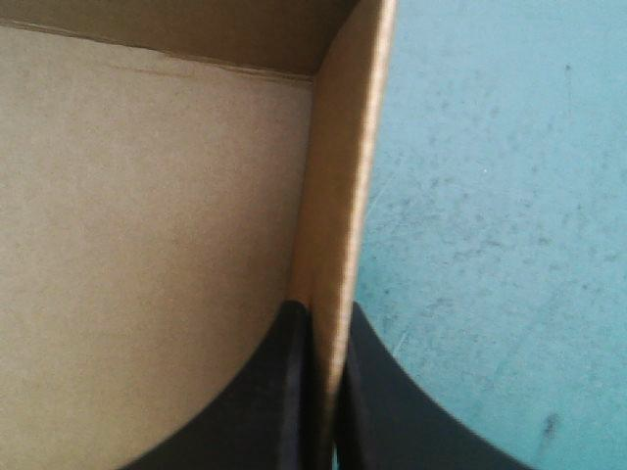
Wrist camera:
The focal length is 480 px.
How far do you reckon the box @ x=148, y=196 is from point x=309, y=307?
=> 7.5 centimetres
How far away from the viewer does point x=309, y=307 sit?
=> 11.7 centimetres
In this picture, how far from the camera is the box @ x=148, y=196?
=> 16.2 centimetres
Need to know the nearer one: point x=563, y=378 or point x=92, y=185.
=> point x=92, y=185
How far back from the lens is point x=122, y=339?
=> 16.8 centimetres
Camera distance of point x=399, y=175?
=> 17.7 centimetres
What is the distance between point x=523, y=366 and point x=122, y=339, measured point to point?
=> 14.9 centimetres
